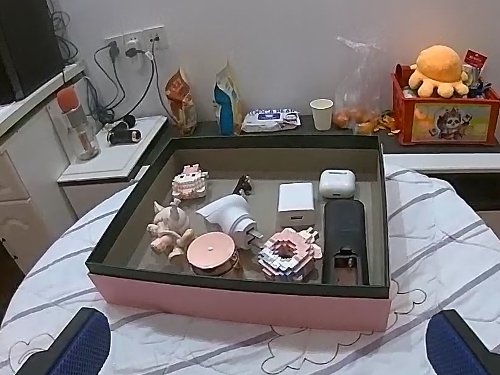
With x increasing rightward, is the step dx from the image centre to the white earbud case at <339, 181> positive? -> Yes.
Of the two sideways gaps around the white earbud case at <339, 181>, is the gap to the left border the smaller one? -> No.
